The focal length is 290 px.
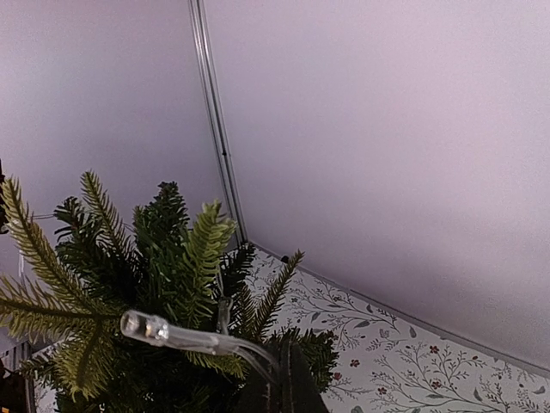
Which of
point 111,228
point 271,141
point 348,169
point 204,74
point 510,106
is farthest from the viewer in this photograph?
point 204,74

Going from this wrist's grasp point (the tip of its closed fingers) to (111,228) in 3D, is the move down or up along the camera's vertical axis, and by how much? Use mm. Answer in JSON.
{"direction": "up", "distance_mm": 39}

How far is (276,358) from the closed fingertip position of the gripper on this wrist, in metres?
0.012

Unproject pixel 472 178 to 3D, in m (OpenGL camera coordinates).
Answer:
(0.282, 0.038, -0.356)

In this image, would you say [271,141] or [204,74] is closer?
[271,141]

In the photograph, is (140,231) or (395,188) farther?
(395,188)

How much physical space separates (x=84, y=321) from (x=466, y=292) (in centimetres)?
52.8

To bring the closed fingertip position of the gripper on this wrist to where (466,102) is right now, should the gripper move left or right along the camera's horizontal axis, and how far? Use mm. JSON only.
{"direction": "right", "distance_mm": 256}

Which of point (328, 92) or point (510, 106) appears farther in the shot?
point (328, 92)

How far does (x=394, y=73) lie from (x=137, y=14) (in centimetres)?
62.4

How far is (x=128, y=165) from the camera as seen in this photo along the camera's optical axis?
66.3 cm

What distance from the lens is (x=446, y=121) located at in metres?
0.358

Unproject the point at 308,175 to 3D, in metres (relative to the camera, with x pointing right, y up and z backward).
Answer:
(0.068, 0.061, -0.614)

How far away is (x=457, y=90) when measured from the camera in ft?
1.071

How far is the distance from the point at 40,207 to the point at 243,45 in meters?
0.607

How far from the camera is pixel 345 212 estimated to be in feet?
1.886

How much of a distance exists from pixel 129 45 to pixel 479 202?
0.798m

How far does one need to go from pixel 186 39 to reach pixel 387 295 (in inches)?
31.47

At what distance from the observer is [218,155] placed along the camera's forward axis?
82.2 cm

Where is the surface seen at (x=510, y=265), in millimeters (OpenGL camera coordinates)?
(357, -92, -343)

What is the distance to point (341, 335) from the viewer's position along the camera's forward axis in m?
0.506

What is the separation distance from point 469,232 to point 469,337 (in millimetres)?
221

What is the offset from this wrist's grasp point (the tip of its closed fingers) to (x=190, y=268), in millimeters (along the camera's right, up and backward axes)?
(-46, 20, -52)

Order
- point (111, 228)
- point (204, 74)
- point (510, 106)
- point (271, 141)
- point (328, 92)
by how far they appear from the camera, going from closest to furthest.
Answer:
point (111, 228), point (510, 106), point (328, 92), point (271, 141), point (204, 74)

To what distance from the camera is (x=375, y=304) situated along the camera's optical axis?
1.863 feet

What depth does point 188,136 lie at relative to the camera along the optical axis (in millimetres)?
756

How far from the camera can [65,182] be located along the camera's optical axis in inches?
22.19
